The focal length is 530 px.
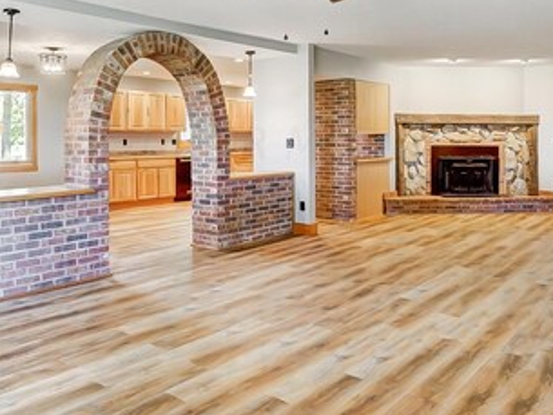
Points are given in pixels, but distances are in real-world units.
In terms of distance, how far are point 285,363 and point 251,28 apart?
3620 millimetres

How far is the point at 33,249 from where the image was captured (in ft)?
14.1

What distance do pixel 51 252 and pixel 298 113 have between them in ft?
11.2

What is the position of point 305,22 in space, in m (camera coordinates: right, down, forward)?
(0.29, -1.89, 5.22)

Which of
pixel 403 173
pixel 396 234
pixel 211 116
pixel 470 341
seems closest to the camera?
pixel 470 341

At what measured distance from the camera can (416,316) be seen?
151 inches

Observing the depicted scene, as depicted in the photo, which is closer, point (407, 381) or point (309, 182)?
point (407, 381)

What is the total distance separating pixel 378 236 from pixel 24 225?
4.12 meters

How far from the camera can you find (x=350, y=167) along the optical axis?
776 centimetres

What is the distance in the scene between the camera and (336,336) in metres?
3.47

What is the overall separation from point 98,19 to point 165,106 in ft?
17.3

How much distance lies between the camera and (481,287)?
4.58 m

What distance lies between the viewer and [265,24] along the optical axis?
5.26 meters

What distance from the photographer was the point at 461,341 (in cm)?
341

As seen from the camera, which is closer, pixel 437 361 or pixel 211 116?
pixel 437 361

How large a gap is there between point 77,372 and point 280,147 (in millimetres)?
4382

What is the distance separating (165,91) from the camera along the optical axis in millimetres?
9872

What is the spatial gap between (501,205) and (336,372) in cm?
678

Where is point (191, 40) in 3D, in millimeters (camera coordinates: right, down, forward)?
(-922, -1810, 5518)

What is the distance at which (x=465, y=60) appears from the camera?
8158 millimetres

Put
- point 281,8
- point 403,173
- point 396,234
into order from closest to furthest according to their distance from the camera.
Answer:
point 281,8 < point 396,234 < point 403,173

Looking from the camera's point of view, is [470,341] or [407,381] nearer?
[407,381]

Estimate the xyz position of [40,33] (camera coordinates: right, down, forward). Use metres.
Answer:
(-2.45, -1.81, 5.24)
